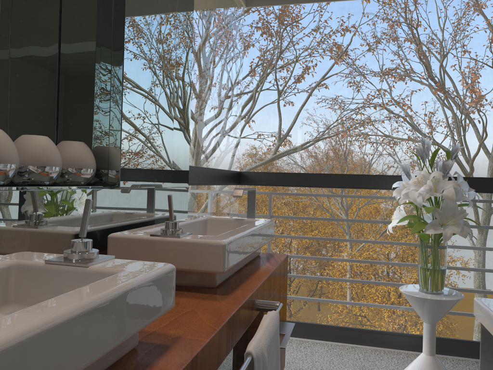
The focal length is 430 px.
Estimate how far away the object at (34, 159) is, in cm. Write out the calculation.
Edge pixels: (37, 135), (37, 184)
Real span: about 13.2 cm
Span in the image = 184 - 135 = 49 px
Depth = focal length * real span / span in the image = 430 * 13.2 / 49 = 115.8 cm
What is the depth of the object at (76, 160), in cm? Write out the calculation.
Edge pixels: (75, 141), (75, 185)
Real span: about 13.2 cm
Span in the image = 185 - 141 = 44 px
Depth = focal length * real span / span in the image = 430 * 13.2 / 44 = 129.0 cm
